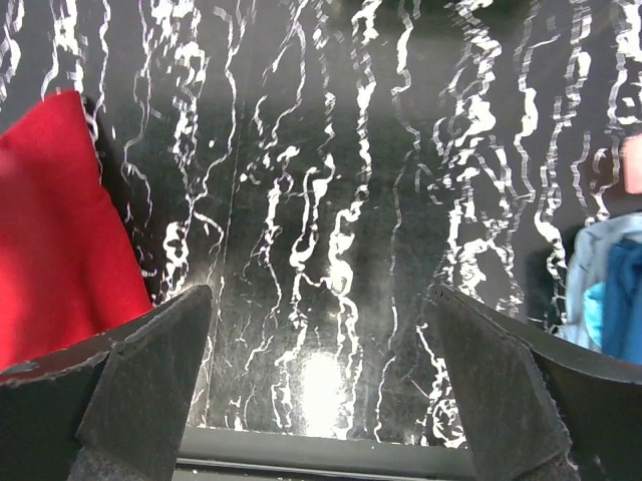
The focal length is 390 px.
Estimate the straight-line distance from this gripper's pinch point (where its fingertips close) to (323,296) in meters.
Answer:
0.255

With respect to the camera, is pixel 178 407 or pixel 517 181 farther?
pixel 517 181

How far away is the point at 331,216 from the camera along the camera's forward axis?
0.407 meters

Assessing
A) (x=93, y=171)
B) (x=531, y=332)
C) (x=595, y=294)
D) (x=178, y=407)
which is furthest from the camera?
(x=93, y=171)

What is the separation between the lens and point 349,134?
0.412m

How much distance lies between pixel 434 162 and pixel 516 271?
14.2 cm

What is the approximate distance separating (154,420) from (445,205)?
1.192 ft

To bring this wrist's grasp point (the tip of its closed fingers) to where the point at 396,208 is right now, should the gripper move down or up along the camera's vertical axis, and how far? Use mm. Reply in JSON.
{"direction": "up", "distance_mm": 57}

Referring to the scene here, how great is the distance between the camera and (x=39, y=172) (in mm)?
384

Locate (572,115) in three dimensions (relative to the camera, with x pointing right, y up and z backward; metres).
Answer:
(0.267, 0.139, -0.419)

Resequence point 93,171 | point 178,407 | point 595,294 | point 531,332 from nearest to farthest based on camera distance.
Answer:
point 531,332
point 178,407
point 595,294
point 93,171

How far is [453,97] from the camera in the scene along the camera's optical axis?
0.417m

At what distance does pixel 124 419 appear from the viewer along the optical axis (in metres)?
0.087

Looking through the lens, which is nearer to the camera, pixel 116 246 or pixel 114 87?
pixel 116 246

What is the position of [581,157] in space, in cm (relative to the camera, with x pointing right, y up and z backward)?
(27.5, 9.3, -41.7)

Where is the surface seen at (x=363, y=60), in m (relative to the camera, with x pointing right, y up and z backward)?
(0.041, 0.196, -0.416)

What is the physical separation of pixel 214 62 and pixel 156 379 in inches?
15.39

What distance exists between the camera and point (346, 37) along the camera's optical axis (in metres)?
0.417

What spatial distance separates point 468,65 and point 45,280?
47.6 cm

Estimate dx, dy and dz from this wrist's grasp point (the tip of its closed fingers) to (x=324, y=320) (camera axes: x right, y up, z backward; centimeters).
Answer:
(0.1, -5.8, -25.2)

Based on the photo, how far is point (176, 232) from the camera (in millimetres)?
402

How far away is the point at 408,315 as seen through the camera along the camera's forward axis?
404 mm

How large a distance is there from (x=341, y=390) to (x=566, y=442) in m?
0.349

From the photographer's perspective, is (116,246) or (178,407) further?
(116,246)

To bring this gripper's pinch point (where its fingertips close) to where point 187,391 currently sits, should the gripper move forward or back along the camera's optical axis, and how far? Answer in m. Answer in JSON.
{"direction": "back", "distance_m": 0.024}

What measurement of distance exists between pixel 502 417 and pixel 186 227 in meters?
0.365

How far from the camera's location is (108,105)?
40.7cm
